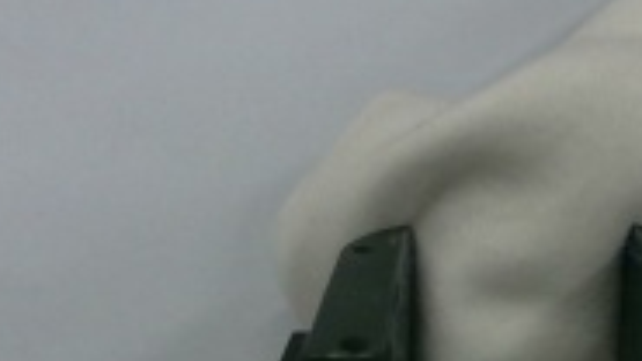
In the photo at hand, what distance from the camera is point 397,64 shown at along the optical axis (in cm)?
18.5

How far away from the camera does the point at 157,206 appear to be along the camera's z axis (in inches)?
6.78

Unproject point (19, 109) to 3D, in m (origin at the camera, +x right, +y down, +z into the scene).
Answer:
(-0.070, -0.016, 0.194)

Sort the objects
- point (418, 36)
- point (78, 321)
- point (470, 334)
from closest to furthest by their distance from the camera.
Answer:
1. point (470, 334)
2. point (78, 321)
3. point (418, 36)

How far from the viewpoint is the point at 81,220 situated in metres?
0.173

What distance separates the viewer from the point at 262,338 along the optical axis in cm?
15.1

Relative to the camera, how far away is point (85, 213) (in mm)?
174

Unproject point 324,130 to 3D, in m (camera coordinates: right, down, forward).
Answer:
(0.002, -0.011, 0.177)

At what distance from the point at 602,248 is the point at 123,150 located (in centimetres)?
11.8

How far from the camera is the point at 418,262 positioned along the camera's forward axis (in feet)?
0.350

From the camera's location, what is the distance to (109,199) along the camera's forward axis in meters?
0.175

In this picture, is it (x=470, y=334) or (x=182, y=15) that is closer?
(x=470, y=334)

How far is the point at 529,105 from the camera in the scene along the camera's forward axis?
0.330ft

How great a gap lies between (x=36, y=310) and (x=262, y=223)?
0.157 ft

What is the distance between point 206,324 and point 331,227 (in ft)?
0.168

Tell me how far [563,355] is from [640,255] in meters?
0.019

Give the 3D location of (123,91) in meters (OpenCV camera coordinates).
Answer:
(-0.046, -0.021, 0.192)

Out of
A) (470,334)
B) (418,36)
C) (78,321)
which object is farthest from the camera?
(418,36)

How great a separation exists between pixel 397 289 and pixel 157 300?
0.083 m

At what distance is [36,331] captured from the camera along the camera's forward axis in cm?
15.9

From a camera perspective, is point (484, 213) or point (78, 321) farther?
point (78, 321)

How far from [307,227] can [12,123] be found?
10.1 cm
